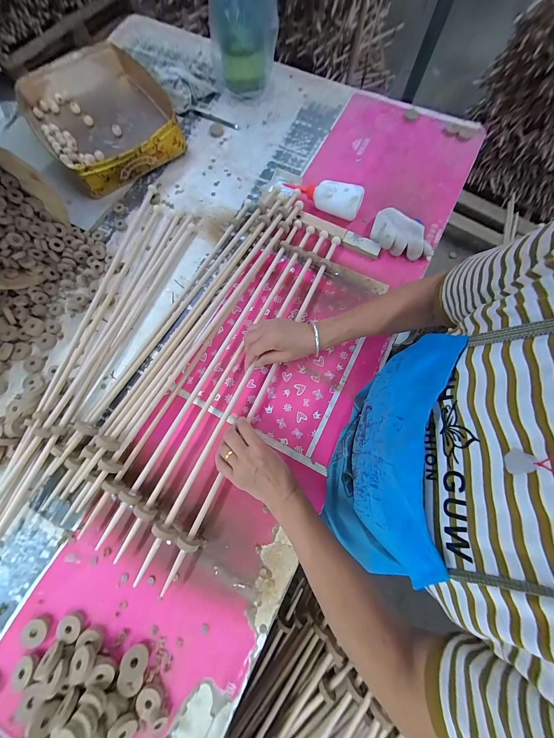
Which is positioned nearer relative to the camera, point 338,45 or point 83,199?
point 83,199

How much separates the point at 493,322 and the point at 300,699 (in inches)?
28.06

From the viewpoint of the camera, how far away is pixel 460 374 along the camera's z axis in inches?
8.85

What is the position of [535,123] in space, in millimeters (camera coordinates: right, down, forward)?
(1049, -997, 992)

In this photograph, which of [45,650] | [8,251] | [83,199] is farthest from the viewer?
[83,199]

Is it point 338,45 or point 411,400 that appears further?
point 338,45

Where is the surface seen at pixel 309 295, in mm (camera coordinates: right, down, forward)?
(68, -151, 505)

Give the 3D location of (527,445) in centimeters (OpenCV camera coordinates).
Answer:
(17.1, 5.2, 16.6)

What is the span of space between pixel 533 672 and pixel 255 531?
1.089 ft

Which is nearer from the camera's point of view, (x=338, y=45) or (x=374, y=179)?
(x=374, y=179)

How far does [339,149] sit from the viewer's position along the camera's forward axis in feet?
1.915

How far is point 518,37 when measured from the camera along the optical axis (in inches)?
32.31

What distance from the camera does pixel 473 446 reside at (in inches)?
7.80

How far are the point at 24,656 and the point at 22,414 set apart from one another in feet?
1.161

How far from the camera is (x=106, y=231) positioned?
565 millimetres

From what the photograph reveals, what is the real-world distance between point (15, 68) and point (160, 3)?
121.8 centimetres

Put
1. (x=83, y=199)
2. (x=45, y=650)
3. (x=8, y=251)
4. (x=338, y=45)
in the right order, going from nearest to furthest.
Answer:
(x=45, y=650), (x=8, y=251), (x=83, y=199), (x=338, y=45)

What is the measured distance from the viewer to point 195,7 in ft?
3.149

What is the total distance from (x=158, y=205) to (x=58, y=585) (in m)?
0.743

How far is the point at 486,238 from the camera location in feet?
3.909

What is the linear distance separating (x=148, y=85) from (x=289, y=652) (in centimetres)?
137.9

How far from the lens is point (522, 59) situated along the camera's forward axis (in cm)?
86.0

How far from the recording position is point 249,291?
52.1 cm
